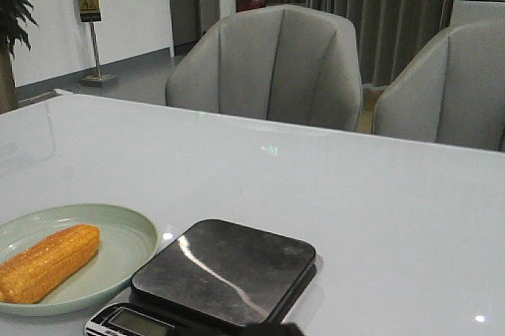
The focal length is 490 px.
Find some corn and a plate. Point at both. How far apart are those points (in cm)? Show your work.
Corn: pixel (22, 279), depth ≈ 44.5 cm
Plate: pixel (129, 241), depth ≈ 55.6 cm
Offset across the image ≈ 8.1 cm
Depth offset = 55.6 - 44.5 = 11.1 cm
Distance = √(offset across the image² + depth offset²) = √(8.1² + 11.1²) = 13.7 cm
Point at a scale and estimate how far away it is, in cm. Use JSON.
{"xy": [227, 276], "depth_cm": 44.0}
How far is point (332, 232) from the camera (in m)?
0.58
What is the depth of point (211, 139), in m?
0.89
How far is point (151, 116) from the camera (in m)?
1.02
